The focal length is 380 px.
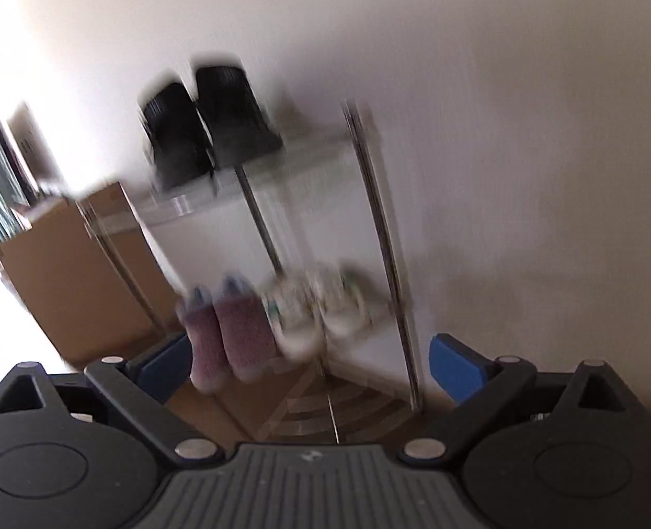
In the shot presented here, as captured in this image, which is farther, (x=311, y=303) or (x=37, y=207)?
(x=37, y=207)

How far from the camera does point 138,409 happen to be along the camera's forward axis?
69 mm

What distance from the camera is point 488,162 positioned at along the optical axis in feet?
1.794

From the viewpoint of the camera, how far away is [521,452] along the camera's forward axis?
0.184ft

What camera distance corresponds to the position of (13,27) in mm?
1345

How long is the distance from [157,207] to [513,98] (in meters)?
0.552

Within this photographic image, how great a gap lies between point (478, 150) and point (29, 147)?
3.030m

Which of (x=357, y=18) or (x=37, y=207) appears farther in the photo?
(x=37, y=207)

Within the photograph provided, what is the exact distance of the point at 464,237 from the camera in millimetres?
660

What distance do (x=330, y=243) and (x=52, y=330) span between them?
5.324 ft

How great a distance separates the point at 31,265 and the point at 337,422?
1520 millimetres

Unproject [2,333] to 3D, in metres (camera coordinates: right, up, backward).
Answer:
(-2.332, -0.546, -2.115)

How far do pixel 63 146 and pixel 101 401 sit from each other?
7.332 feet

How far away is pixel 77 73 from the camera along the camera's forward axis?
1.161 meters

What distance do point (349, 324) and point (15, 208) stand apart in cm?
327.1

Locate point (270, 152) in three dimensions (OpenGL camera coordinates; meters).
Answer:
(-0.079, 0.161, -0.545)

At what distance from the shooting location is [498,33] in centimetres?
41.5

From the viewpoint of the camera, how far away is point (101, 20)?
2.911 ft

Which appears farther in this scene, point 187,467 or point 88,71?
point 88,71

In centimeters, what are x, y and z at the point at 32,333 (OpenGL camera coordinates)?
(-188.7, -47.7, -200.7)

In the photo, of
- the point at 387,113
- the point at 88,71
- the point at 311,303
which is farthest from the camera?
the point at 88,71

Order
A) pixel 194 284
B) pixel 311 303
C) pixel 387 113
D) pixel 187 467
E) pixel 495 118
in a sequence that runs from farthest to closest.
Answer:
pixel 194 284 > pixel 311 303 > pixel 387 113 > pixel 495 118 > pixel 187 467

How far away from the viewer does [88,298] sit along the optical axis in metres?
1.600
